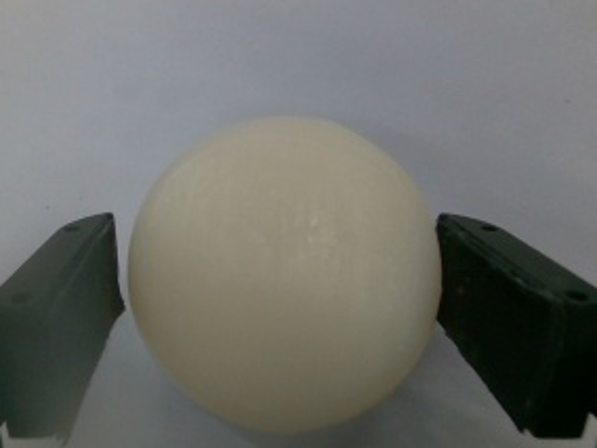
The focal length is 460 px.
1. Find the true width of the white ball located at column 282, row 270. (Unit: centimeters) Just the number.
5.6
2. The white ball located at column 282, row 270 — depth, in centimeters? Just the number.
7.5
